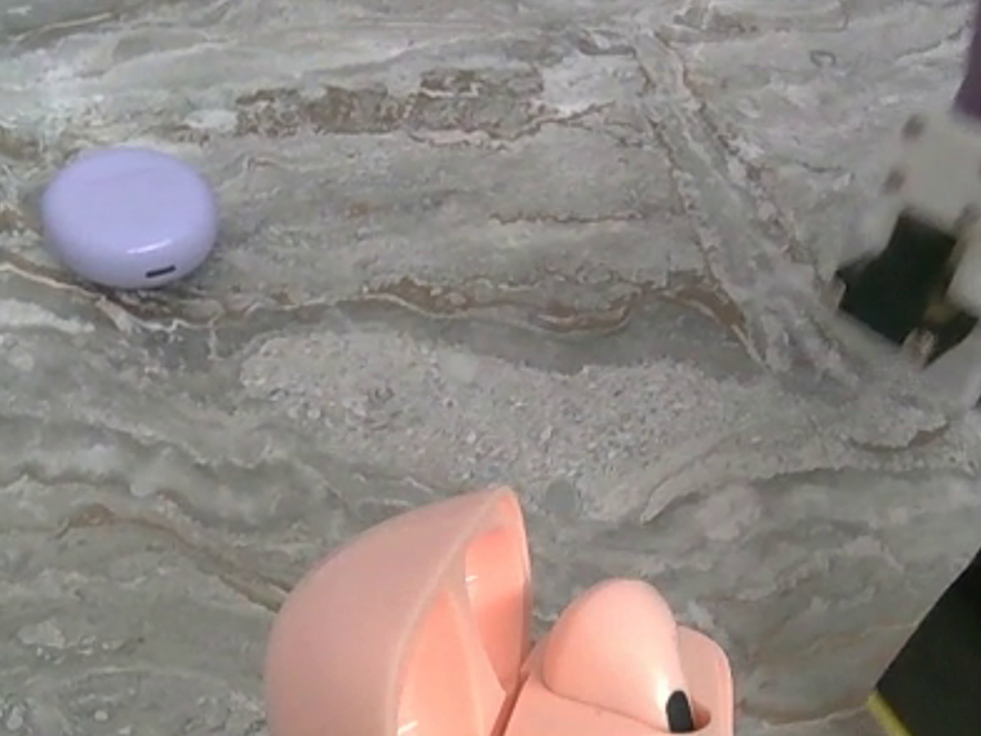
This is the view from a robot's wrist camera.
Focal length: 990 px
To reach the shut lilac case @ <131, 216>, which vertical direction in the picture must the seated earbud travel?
up
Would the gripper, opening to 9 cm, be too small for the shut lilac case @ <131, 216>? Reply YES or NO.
NO
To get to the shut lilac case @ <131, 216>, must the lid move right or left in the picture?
left
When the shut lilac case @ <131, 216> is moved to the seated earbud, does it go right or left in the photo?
right
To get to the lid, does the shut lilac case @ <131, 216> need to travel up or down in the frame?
down
